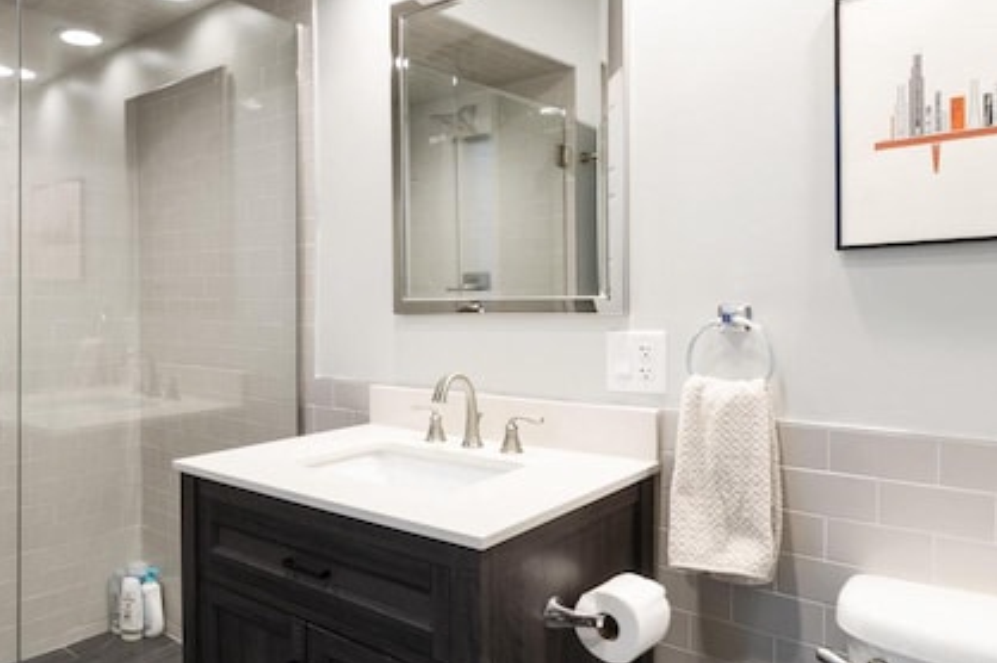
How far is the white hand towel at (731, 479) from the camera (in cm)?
132.0
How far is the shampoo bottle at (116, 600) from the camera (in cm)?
222.9
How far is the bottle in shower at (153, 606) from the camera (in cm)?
225.4
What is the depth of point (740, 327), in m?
1.386
